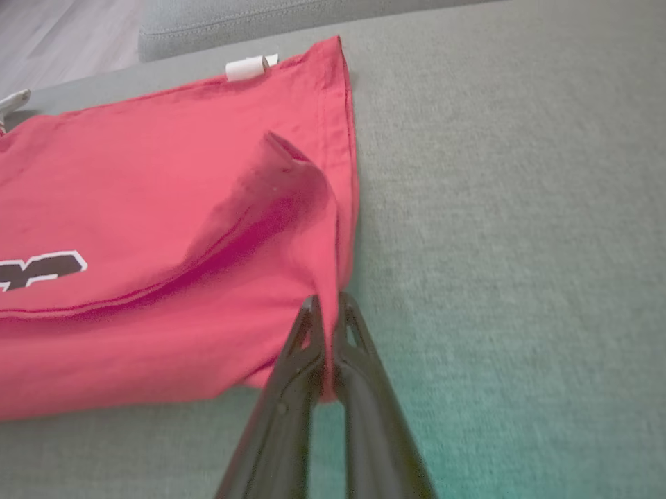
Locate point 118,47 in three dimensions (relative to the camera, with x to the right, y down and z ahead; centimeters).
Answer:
(-75.9, -71.8, 122.4)

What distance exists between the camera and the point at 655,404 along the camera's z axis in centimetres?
11.2

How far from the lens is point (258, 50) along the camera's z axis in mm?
286

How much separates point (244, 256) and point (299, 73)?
14.6 cm

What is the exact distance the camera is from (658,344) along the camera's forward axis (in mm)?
122

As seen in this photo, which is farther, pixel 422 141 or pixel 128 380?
pixel 422 141

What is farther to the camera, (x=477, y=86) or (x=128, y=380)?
(x=477, y=86)

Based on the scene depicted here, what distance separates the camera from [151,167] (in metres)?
0.200

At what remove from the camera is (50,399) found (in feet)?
0.385

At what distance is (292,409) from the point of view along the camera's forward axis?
6.6 cm

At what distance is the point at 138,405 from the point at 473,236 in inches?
6.32

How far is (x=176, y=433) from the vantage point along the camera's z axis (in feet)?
0.414

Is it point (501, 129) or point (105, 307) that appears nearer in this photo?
point (105, 307)

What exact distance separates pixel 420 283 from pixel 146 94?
23.4cm

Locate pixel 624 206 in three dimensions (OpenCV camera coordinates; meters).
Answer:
(0.130, -0.019, 0.154)

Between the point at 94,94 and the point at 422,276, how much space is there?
1.013 ft

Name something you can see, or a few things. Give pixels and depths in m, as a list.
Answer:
- garment (109, 256): 0.164 m

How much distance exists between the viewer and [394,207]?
16.7 cm
